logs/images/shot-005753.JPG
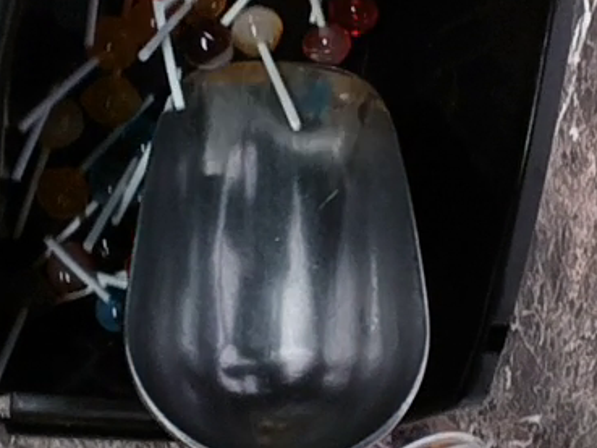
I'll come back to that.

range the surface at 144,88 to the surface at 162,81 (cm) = 0.5
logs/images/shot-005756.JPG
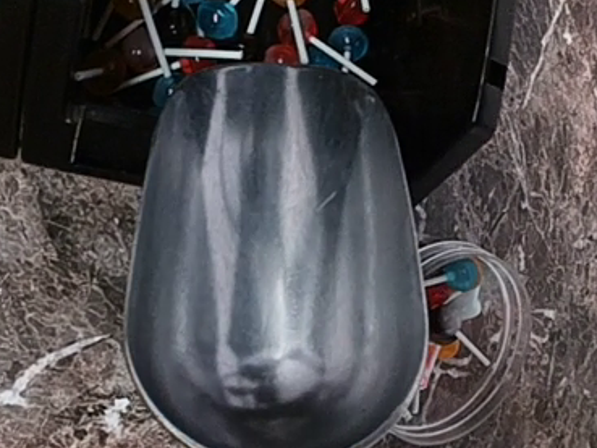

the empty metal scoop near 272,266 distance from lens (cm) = 10.0
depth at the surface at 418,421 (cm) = 28.6
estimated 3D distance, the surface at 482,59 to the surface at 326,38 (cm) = 7.0
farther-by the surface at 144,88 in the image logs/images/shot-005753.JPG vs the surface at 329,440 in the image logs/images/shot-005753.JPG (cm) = 5.0
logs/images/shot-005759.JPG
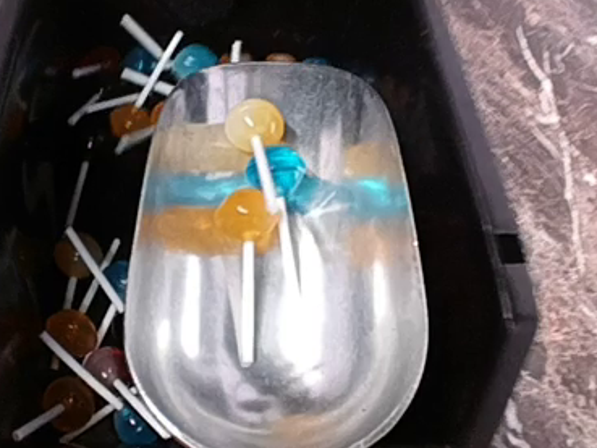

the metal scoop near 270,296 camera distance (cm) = 10.8
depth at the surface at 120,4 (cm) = 17.0
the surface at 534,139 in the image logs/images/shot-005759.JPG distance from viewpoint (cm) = 27.3
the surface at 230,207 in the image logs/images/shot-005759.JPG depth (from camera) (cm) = 11.8
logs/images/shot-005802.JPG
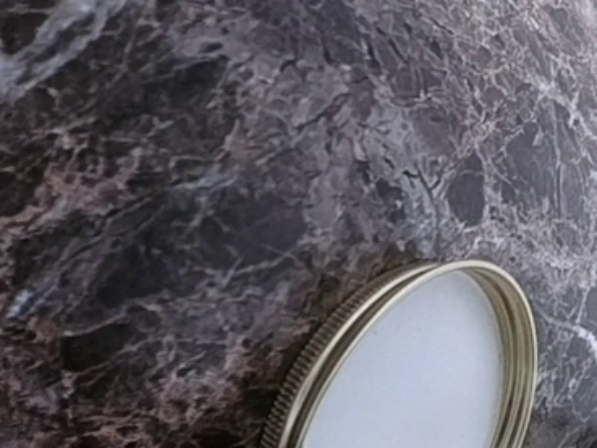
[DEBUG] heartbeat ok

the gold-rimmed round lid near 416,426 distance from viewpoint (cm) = 12.6
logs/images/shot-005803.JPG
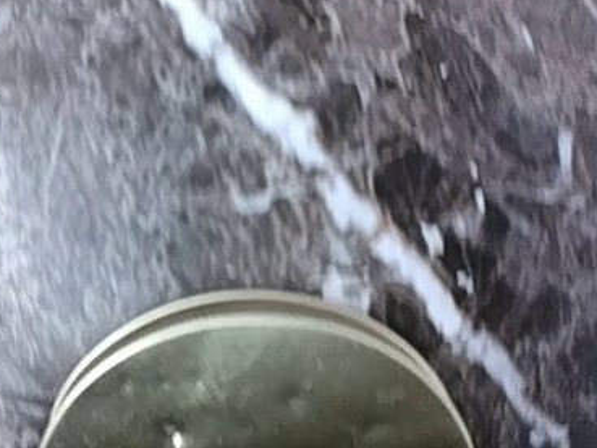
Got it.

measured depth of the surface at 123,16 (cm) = 9.2
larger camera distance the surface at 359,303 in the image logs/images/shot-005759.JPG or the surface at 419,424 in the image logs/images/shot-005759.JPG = surface at 419,424 in the image logs/images/shot-005759.JPG
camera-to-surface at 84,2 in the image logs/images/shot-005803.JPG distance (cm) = 9.2
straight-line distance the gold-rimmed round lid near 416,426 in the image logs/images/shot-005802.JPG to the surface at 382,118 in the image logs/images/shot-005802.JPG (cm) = 7.3
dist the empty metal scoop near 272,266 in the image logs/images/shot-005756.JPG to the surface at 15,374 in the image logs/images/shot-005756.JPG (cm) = 15.2
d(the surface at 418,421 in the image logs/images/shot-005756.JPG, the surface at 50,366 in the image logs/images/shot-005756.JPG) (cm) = 19.2
